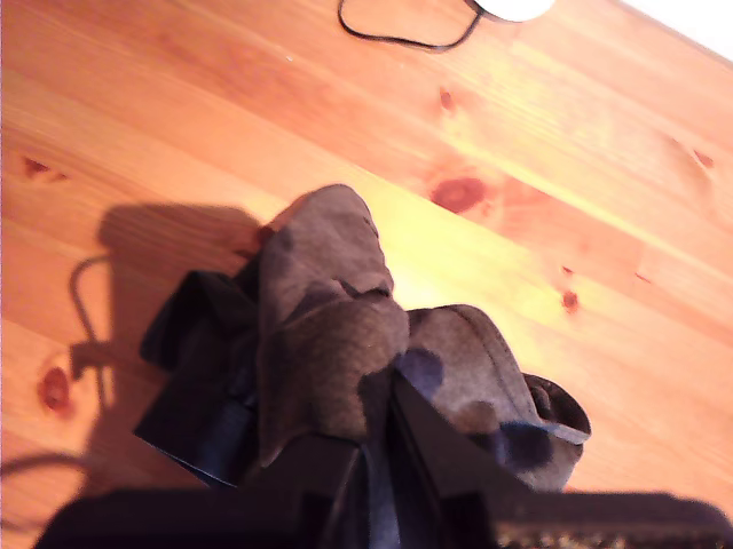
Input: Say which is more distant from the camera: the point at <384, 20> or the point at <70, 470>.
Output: point at <384, 20>
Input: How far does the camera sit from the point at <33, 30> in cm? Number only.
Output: 34
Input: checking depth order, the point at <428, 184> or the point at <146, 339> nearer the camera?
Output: point at <146, 339>
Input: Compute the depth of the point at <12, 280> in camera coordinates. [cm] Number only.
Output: 31
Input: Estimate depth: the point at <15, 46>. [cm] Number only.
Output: 34
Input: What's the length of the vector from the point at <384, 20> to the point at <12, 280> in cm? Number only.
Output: 31
